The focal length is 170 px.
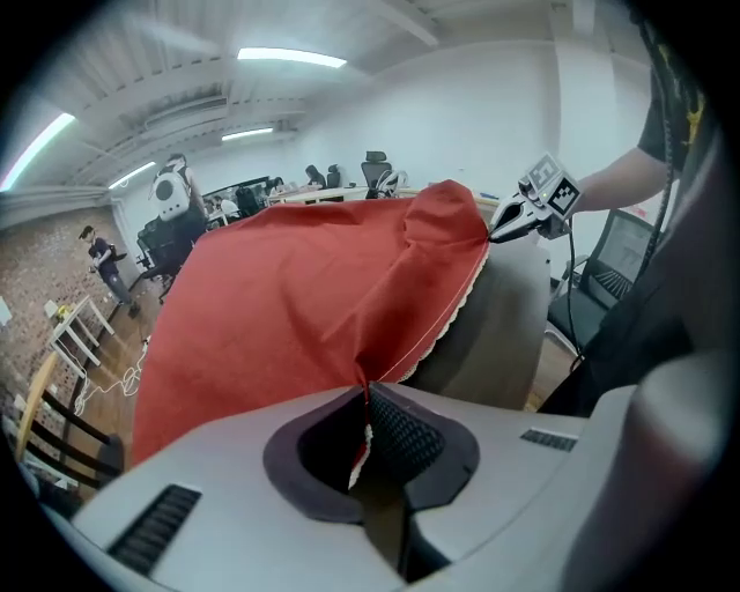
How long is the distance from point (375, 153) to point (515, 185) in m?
1.96

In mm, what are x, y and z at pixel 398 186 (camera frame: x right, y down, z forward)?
(370, -1464, 2137)

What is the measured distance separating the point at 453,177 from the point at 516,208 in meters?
2.26

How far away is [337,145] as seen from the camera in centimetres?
297.9

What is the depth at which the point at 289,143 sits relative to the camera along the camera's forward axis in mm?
4050

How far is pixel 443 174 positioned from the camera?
77.63 inches

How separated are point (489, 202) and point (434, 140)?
158.0 cm

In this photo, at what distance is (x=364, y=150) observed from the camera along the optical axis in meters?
2.64

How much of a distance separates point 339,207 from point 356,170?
3.31m

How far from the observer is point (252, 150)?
3.58m

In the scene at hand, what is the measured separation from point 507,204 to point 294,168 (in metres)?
6.26

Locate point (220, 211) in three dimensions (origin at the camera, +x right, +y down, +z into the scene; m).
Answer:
(-3.306, -1.829, 2.896)

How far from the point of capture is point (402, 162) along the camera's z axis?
2.28 m

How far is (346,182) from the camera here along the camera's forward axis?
3381mm

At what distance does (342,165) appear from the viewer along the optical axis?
319.9 centimetres

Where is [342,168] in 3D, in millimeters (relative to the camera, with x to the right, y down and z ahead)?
(-604, -2696, 3227)

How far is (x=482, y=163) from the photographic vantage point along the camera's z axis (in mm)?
1554

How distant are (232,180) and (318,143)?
2746 millimetres
